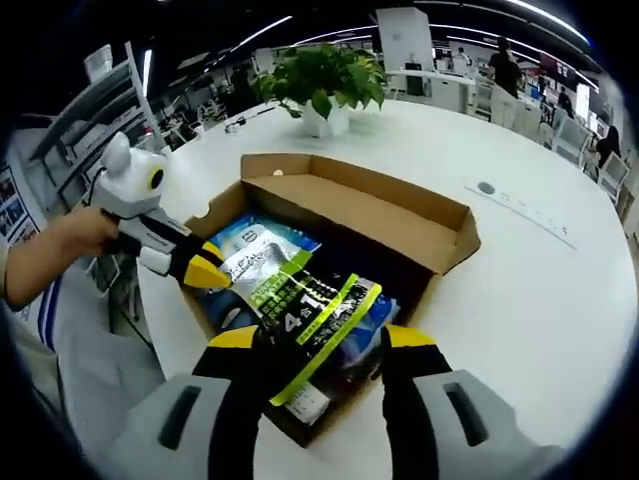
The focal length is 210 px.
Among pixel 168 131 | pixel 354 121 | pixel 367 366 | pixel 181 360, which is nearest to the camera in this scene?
pixel 367 366

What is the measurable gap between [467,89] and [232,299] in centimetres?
344.9

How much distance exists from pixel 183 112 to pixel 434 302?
6.183 metres

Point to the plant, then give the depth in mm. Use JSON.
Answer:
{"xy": [324, 80], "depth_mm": 411}

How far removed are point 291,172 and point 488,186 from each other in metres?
0.394

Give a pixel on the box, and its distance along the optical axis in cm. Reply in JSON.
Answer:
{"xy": [439, 245], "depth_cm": 19.1}

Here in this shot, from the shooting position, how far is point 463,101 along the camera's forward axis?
6.453ft

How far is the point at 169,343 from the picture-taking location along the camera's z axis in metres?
0.223

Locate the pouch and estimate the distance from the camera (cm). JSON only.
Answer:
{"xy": [300, 310], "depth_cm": 16.2}

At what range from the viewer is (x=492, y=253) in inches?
8.79

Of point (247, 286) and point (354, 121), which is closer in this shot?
point (247, 286)

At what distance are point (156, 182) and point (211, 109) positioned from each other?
612.8 cm

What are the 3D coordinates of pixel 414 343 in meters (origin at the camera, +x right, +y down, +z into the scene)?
(0.042, 0.048, 0.078)

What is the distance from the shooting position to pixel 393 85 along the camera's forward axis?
11.599 feet

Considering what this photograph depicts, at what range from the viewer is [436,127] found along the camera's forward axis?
1.749 ft

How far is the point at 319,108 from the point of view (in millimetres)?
421

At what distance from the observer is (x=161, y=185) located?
0.179 m

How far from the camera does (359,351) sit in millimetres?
146

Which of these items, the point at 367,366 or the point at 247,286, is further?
the point at 247,286

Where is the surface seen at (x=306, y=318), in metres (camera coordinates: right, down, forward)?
(-0.011, 0.064, 0.156)
